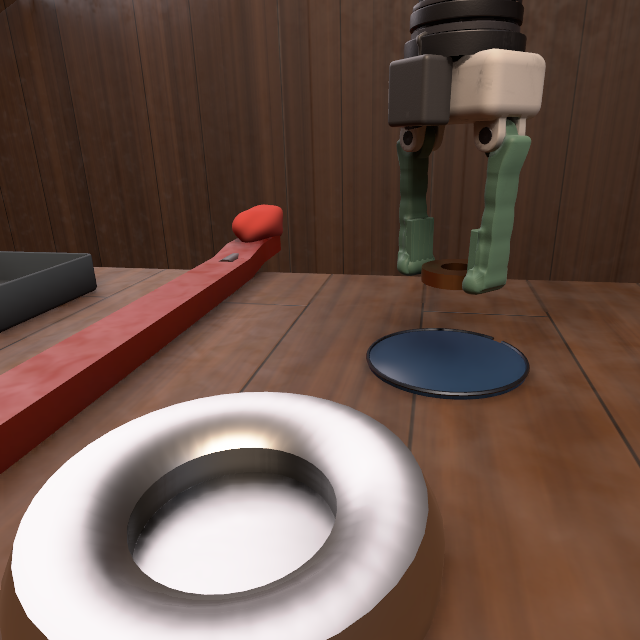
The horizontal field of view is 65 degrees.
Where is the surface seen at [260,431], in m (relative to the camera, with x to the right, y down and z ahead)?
(-0.032, 0.059, 0.266)

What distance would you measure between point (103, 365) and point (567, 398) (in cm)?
31.9

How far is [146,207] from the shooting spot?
228.0cm

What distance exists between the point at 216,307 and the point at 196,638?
1.341 feet

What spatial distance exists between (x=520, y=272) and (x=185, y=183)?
4.839ft

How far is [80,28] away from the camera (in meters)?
2.07

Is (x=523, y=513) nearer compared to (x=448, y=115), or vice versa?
(x=523, y=513)

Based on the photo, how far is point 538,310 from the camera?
1.633 feet

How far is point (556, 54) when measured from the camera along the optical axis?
1742 mm

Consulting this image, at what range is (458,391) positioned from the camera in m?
0.34

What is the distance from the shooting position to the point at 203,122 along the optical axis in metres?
2.09

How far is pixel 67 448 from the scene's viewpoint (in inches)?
11.51

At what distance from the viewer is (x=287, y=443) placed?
0.26 metres

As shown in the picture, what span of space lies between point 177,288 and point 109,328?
11.3cm

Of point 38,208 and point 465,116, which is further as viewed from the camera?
point 38,208

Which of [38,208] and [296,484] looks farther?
[38,208]

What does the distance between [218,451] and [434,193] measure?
6.198 ft

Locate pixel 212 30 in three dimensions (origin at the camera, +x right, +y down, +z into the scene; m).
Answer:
(-0.423, -1.139, 1.962)

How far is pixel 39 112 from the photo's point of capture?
2.24 meters

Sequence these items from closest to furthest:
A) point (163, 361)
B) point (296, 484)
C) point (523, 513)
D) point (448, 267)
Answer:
point (523, 513) < point (296, 484) < point (448, 267) < point (163, 361)

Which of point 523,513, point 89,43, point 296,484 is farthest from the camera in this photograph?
point 89,43

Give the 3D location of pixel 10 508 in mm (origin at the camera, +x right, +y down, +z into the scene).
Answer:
(-152, 93, 245)

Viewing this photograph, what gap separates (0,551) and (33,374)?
5.30 inches
